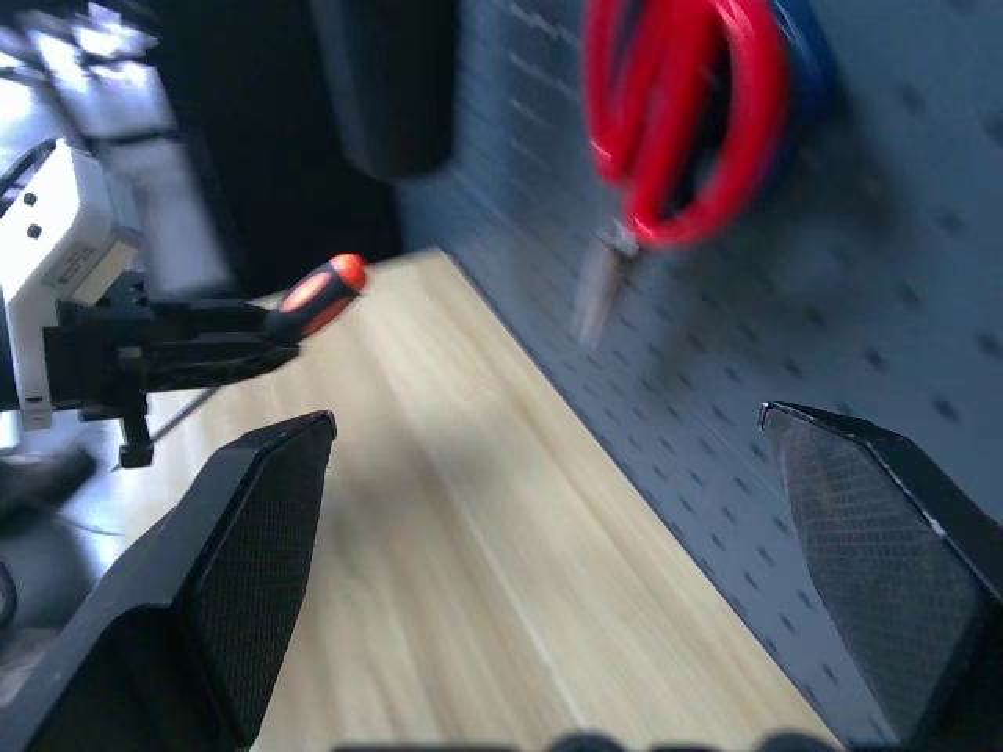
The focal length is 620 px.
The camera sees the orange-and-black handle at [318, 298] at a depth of 31 centimetres.
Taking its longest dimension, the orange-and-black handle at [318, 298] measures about 6 centimetres.
